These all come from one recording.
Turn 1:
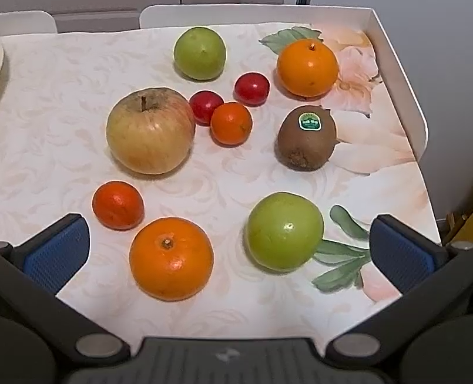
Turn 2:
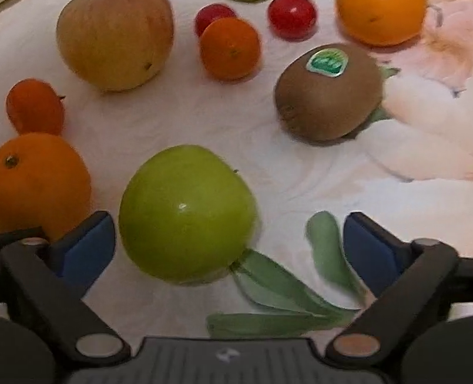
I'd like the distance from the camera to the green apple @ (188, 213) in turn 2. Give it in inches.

The camera is 6.2 inches from the green apple @ (188, 213) in turn 2.

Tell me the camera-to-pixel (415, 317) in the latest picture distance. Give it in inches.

Estimated at 2.7 inches.

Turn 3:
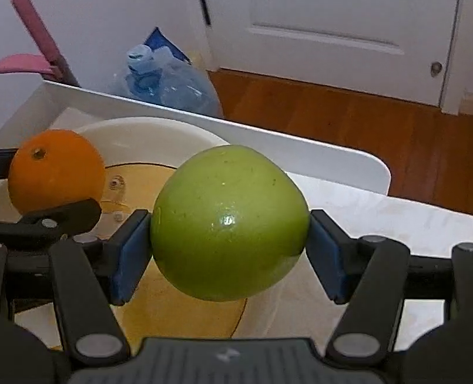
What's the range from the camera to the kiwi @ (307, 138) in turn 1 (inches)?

13.9 inches or so.

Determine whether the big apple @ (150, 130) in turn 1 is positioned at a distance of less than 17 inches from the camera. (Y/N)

Y

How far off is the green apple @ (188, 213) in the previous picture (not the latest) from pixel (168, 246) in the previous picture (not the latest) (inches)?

The distance is about 0.6 inches.

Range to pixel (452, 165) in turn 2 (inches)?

It's roughly 8.0 inches from the lens.

